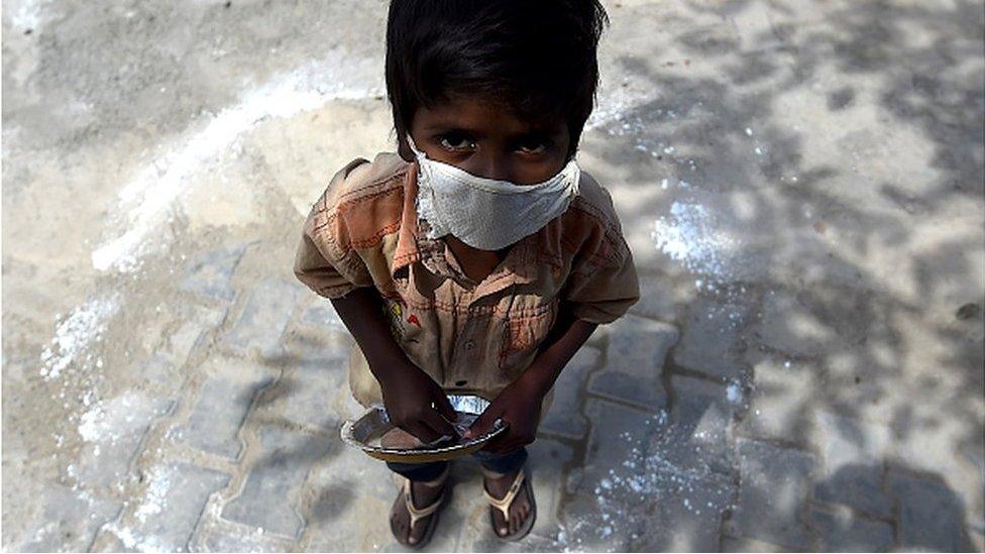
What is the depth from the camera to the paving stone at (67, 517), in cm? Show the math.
Edge pixels: (4, 507), (117, 507)
Actual span across the line of sight ~ 35.6 cm
Apparent span = 117 - 4 = 113 px
Focal length ~ 820 px
Distance from the camera = focal length * actual span / apparent span = 820 * 35.6 / 113 = 258.3 cm
